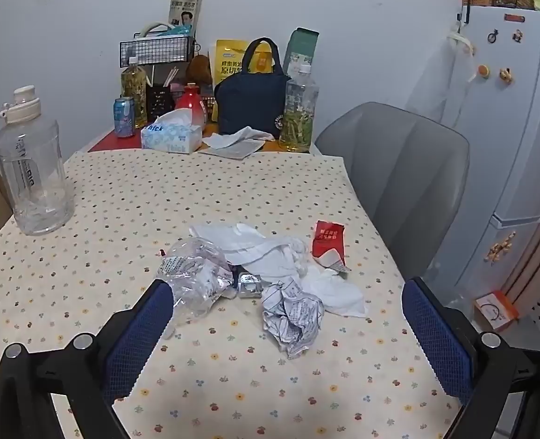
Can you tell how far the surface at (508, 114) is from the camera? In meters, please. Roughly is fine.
0.75 meters

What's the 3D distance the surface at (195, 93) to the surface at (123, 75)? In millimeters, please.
265 millimeters

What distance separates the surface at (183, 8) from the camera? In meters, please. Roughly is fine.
0.77 meters

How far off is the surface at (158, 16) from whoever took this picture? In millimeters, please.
826 millimeters

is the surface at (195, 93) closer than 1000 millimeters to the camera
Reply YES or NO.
YES

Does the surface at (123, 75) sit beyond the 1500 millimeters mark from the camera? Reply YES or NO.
NO

